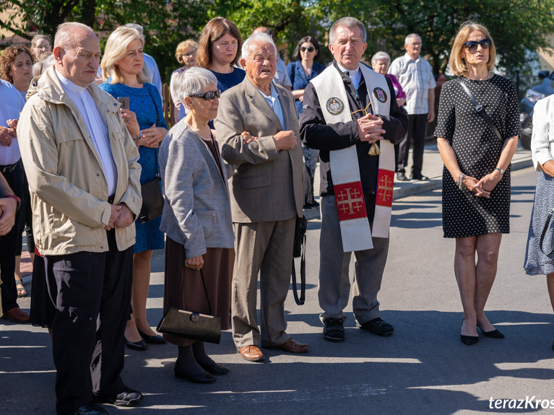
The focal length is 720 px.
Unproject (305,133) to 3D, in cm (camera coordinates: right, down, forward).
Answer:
(20, -52, 507)

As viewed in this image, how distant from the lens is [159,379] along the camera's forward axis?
14.5 ft

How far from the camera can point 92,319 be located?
374cm

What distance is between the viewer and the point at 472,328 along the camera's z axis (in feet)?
16.5

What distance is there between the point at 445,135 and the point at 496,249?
90 centimetres

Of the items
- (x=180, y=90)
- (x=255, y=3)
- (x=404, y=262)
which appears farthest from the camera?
(x=255, y=3)

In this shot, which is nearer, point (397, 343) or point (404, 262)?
point (397, 343)

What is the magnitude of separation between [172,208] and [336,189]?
1366 mm

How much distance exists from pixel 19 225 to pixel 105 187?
2.19 m

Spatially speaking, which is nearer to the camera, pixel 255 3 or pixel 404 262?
pixel 404 262

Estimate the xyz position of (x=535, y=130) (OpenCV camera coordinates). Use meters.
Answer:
(1.82, -0.54, 5.04)

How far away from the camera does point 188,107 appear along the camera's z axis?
170 inches

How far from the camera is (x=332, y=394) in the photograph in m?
4.15

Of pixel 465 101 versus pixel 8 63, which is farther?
pixel 8 63

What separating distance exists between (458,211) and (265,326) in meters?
1.60

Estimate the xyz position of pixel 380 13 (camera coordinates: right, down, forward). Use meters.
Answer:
(2.77, -5.21, 19.25)

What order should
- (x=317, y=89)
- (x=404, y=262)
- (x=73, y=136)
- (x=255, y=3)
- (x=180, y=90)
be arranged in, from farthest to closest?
(x=255, y=3) > (x=404, y=262) > (x=317, y=89) > (x=180, y=90) > (x=73, y=136)

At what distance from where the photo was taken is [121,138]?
12.7ft

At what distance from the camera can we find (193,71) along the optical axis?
168 inches

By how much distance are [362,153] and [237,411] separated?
82.5 inches

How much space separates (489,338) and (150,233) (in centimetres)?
250

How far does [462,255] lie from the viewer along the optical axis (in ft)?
17.0

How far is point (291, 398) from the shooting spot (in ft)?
13.5
